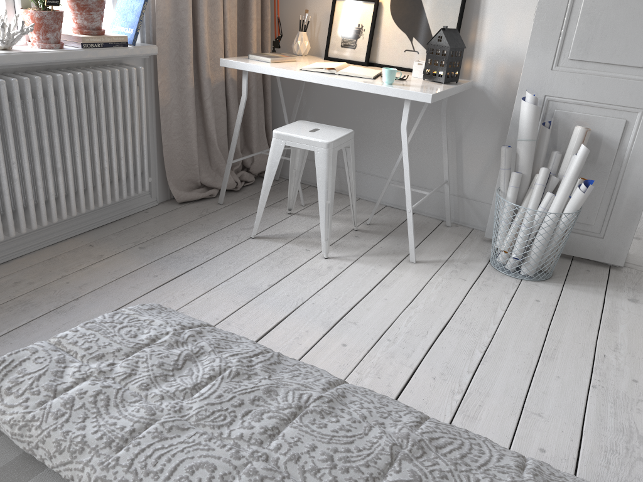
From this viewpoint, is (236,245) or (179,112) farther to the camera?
(179,112)

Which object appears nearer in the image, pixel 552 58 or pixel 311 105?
pixel 552 58

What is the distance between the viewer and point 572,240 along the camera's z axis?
2.76m

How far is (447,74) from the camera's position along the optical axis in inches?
101

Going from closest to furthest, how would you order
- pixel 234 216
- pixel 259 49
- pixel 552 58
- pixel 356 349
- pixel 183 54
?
pixel 356 349
pixel 552 58
pixel 183 54
pixel 234 216
pixel 259 49

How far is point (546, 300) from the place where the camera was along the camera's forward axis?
2385 millimetres

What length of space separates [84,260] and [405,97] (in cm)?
152

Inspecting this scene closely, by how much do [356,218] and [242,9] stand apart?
1303mm

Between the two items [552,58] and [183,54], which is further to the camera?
[183,54]

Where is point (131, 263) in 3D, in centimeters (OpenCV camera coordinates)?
(-80, 11, 236)

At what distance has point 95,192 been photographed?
2497 mm

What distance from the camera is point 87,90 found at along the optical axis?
2.31m

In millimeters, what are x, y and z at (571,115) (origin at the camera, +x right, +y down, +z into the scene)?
(1149, -566, 2556)

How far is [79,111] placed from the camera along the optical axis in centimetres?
233

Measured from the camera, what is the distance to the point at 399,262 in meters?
2.60

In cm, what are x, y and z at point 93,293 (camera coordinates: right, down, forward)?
(-87, 21, 212)

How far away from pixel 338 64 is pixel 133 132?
3.33 ft

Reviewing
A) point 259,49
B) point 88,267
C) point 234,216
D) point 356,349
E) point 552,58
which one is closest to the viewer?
point 356,349

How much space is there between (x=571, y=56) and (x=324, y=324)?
1628 mm

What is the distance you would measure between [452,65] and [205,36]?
1204 mm

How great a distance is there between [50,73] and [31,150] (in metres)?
0.32

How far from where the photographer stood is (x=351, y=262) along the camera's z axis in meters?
2.55

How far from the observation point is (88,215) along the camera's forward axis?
8.64 ft
